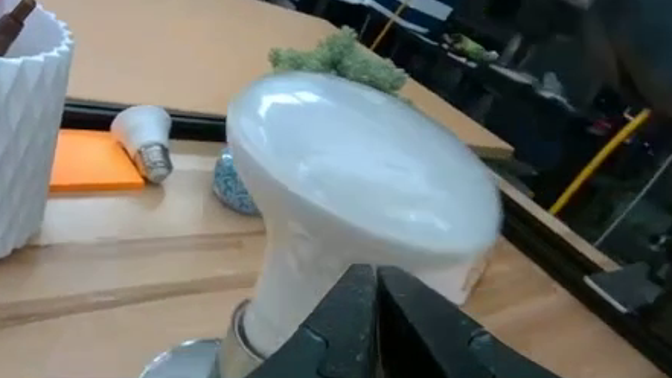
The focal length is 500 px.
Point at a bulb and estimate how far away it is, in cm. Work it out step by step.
Pixel: (140, 125)
Endpoints: (128, 108), (171, 165)
Apparent size = sqrt((171 - 128)^2 + (165 - 108)^2) = 71 px
Physical size: about 5.9 cm
Distance = focal length * physical size / apparent size = 500 * 5.9 / 71 = 41.5 cm
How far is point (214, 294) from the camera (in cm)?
31.7
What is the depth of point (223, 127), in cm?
50.8
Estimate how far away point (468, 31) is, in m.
2.403
